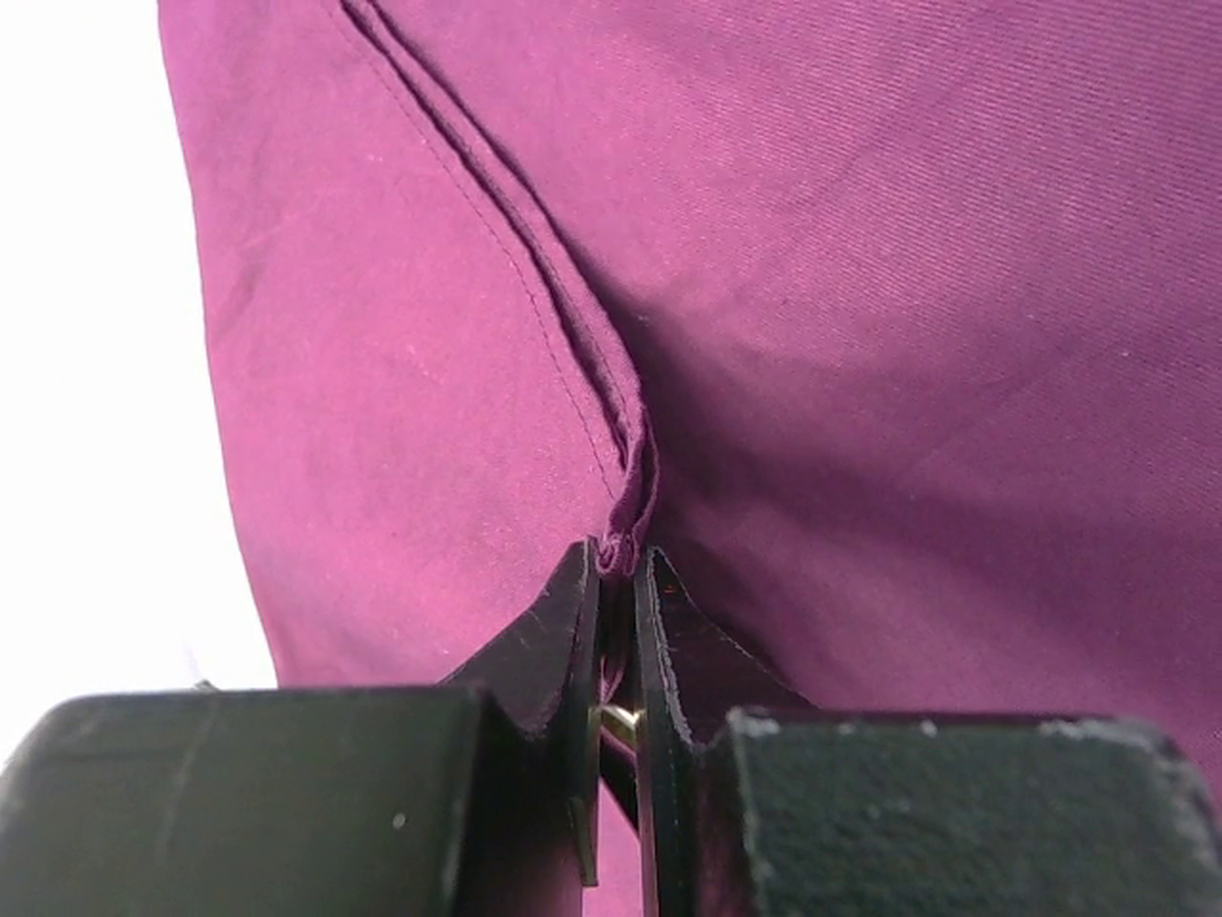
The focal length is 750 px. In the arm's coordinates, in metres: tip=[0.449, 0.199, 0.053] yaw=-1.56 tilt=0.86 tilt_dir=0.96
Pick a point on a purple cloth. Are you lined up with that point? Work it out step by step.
Purple cloth: pixel (892, 247)
Where the gripper would land, going straight down: (703, 515)
Error right in the picture ≈ 0.034 m
Error up in the picture ≈ 0.061 m
Picture right, in the arm's axes = (cos(yaw), sin(yaw)) = (cos(-1.56), sin(-1.56)) = (0.011, -1.000)
Picture up, in the arm's axes = (-sin(yaw), cos(yaw)) = (1.000, 0.011)
Move = error right · picture right + error up · picture up = 0.034 · (0.011, -1.000) + 0.061 · (1.000, 0.011) = (0.061, -0.033) m
Goal = tip + move = (0.449, 0.199) + (0.061, -0.033) = (0.510, 0.166) m
Distance to move = √(0.061² + (-0.033)²) = 0.069 m
Lined up (within 0.02 m)? 0.069 ≥ 0.02, so no
